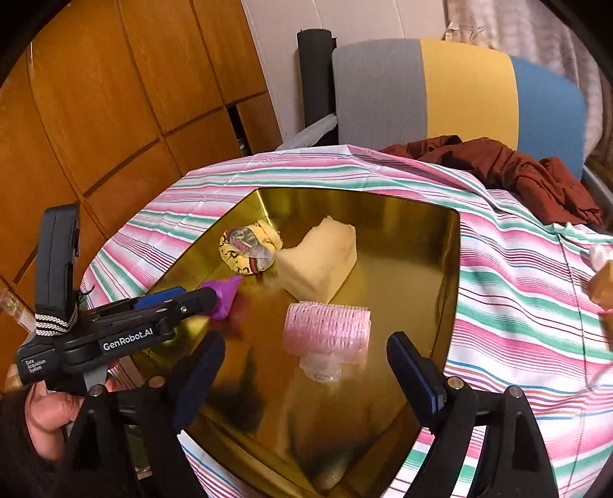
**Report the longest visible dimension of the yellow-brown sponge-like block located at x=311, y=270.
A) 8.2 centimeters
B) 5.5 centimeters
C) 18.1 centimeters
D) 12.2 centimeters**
A)

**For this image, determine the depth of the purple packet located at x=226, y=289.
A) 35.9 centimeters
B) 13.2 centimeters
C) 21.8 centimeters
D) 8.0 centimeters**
C)

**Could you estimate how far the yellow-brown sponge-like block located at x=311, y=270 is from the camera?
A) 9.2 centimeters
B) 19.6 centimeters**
B)

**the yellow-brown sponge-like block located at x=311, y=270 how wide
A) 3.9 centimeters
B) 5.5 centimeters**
B)

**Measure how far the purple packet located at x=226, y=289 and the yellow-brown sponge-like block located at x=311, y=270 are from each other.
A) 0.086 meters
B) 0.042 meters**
A)

